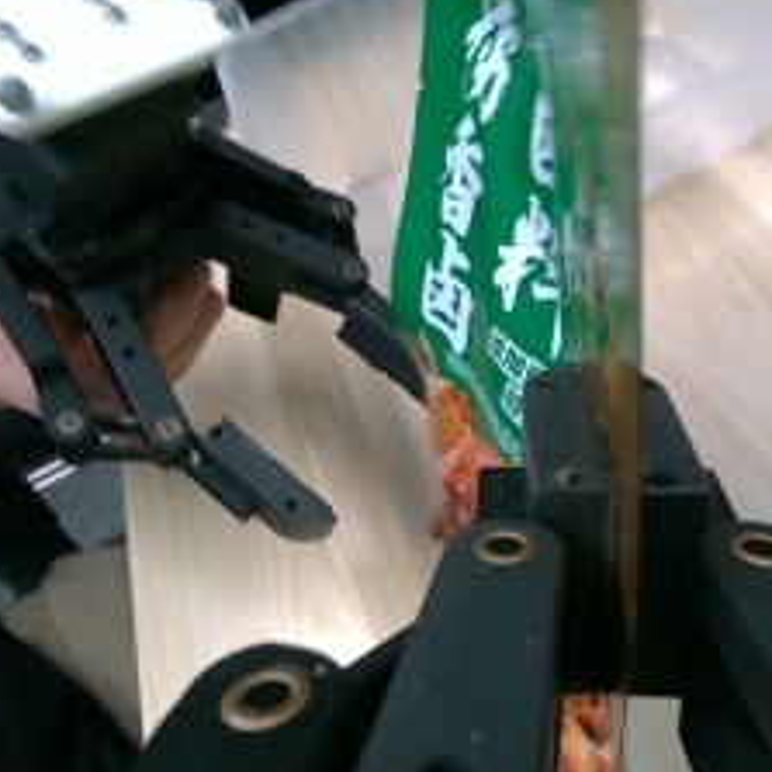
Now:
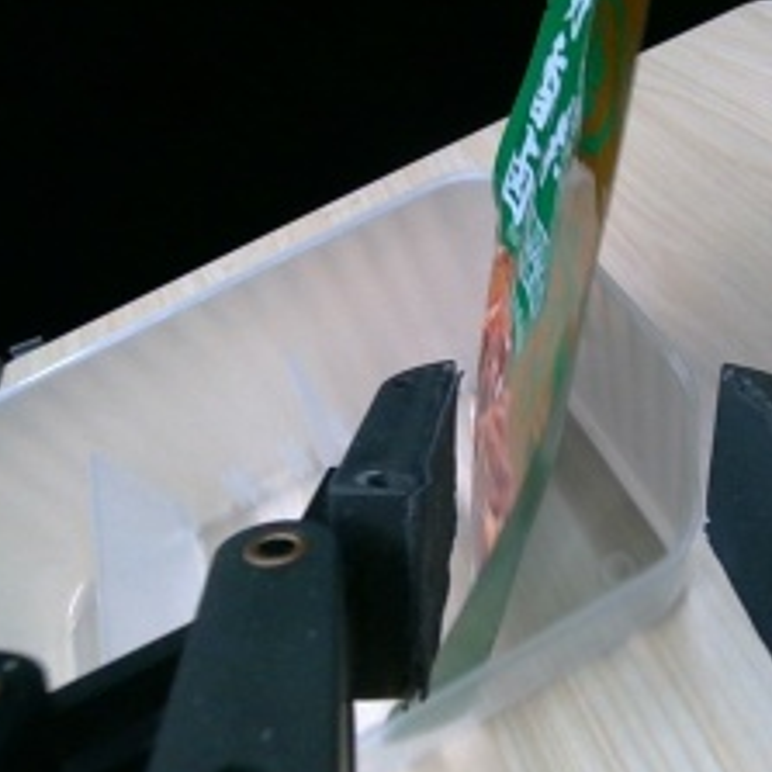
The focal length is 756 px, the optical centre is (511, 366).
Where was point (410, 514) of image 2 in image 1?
on the gripper
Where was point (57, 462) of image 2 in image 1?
[336, 65]
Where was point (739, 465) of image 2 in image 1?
on the gripper
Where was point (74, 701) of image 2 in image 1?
on the gripper
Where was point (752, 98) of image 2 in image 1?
out of view
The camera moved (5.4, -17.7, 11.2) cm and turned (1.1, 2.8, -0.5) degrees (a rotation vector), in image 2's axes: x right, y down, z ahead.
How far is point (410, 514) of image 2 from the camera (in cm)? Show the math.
Match in image 1: it moves with the camera, so can't triangulate
Depth ≈ 7.3 cm
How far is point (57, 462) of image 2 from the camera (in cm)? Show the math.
Match in image 1: (336, 65)
Lens distortion: small
With the camera's turn undone = (336, 65) rotated by (-1.1, -2.8, 0.5) degrees = (301, 76)
Shift in y = 76 − 462 = -386 px
Pixels from centre = 76 − 366 = -290 px
Depth = (focal length × move down − pixels from centre × move ahead) / shift = (756 × (-17.7) − (-290) × 11.2) / (-386) = (-13381.2 − (-3248)) / (-386) = -10133.2 / (-386) = 26.3 cm
